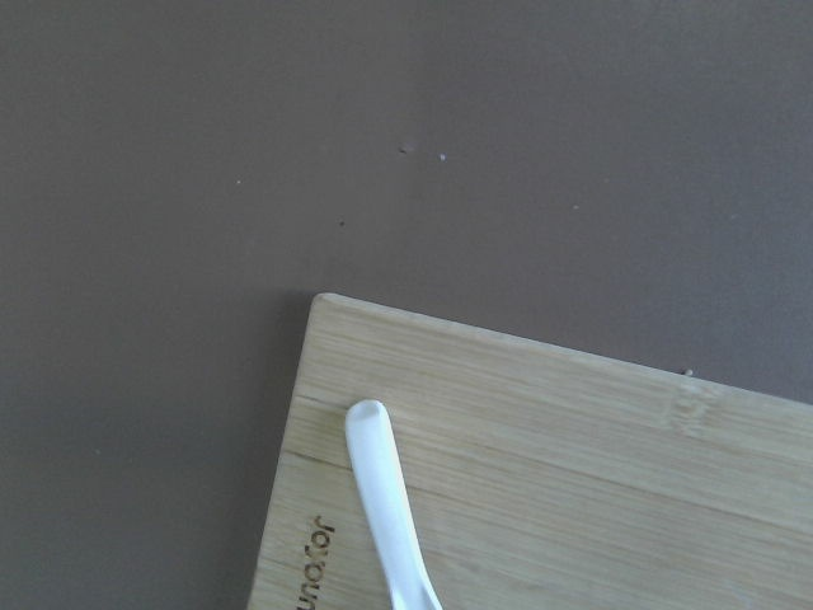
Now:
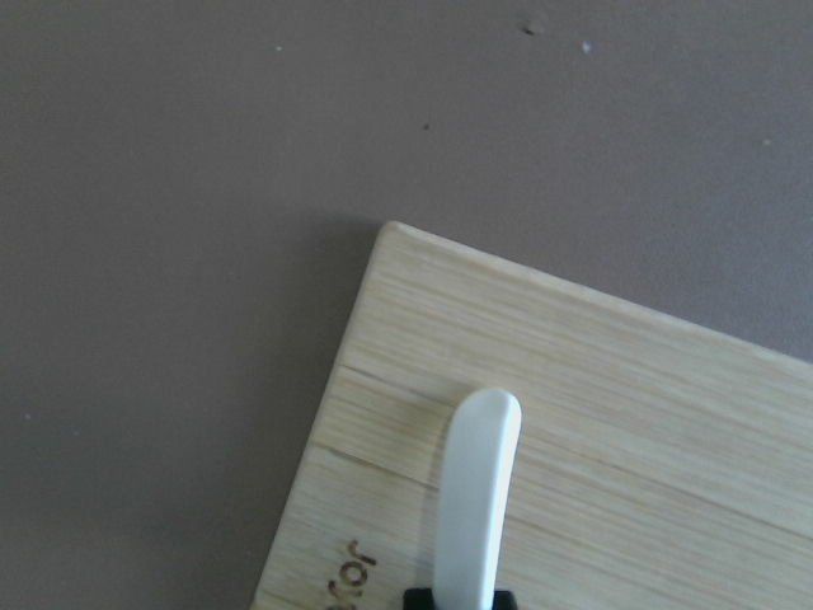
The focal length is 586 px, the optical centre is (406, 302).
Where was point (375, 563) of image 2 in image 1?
[334, 530]
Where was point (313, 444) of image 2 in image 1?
[283, 451]
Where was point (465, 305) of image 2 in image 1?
[373, 346]
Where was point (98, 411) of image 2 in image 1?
[143, 444]
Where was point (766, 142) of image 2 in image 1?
[576, 208]
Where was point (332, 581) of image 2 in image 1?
[306, 546]
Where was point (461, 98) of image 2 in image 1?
[364, 202]
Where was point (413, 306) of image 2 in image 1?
[339, 351]
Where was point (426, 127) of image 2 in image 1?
[342, 224]
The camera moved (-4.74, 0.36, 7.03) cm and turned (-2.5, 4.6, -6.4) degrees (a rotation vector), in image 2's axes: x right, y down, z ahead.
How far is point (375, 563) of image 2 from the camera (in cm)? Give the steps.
In image 1: (334, 530)
Lens distortion: small
Without the rotation = (334, 530) rotated by (2.5, -4.6, 6.4) degrees = (264, 492)
Disparity in x = 264 - 375 = -111 px
Pixels from centre = 264 - 406 = -142 px
Depth = (focal length * move right - pixels from centre * move ahead) / disparity = (586 * (-4.74) - (-142) * 7.03) / (-111) = (-2777.64 - (-998.26)) / (-111) = -1779.38 / (-111) = 16.0 cm
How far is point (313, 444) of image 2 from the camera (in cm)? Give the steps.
In image 1: (283, 451)
Lens distortion: small
Without the rotation = (283, 451) rotated by (2.5, -4.6, 6.4) degrees = (220, 410)
Disparity in x = 220 - 313 = -93 px
Pixels from centre = 220 - 406 = -186 px
Depth = (focal length * move right - pixels from centre * move ahead) / disparity = (586 * (-4.74) - (-186) * 7.03) / (-93) = (-2777.64 - (-1307.58)) / (-93) = -1470.06 / (-93) = 15.8 cm
